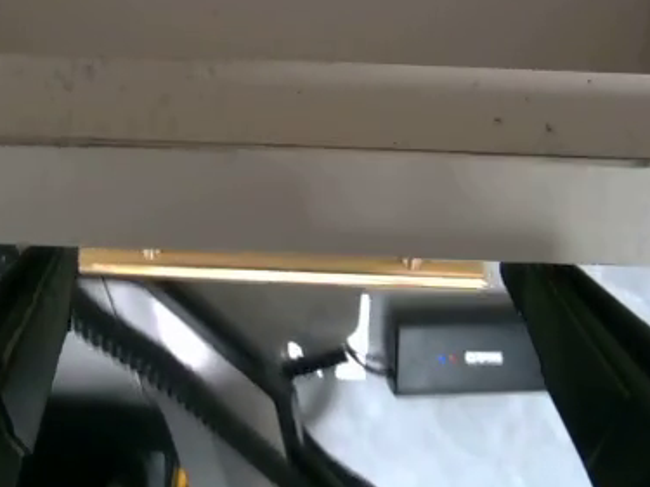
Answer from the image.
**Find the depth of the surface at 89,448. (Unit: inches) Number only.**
18.1

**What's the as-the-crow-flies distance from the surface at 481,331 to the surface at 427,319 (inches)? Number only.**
2.6

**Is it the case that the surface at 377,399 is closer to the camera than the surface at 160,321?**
no

